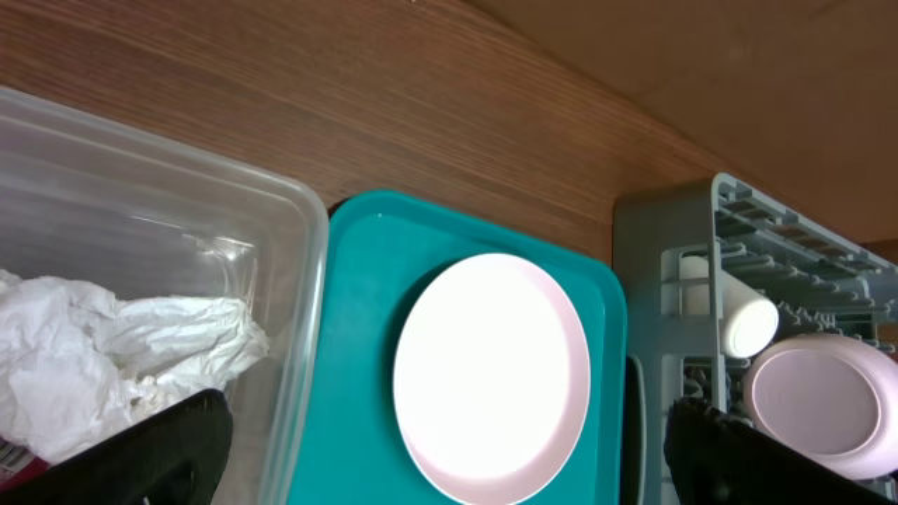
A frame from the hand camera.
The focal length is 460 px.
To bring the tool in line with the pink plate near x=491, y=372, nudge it right.
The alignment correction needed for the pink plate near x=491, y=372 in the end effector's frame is 3.3 cm right and 17.4 cm down.
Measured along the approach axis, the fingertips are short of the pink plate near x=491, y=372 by 21.6 cm.
